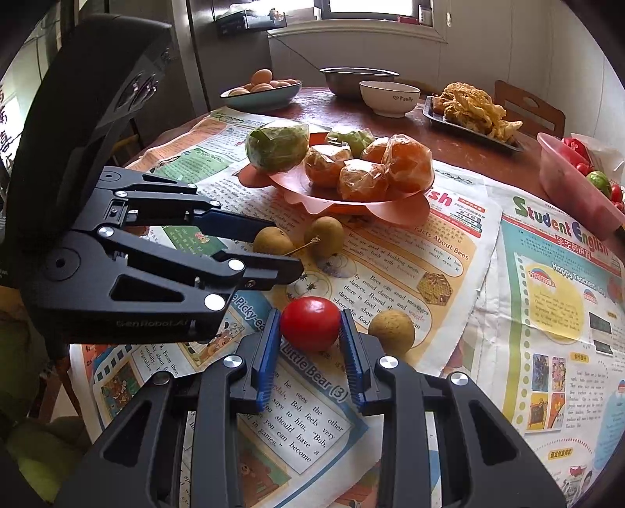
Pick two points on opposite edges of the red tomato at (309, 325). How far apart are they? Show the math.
True size ≈ 2.7 cm
Endpoints: (306, 351), (313, 296)
Size in pixels = √((313 − 306)² + (351 − 296)²) = 55 px
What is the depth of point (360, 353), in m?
0.08
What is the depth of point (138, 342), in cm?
6.4
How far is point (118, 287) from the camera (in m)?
0.06
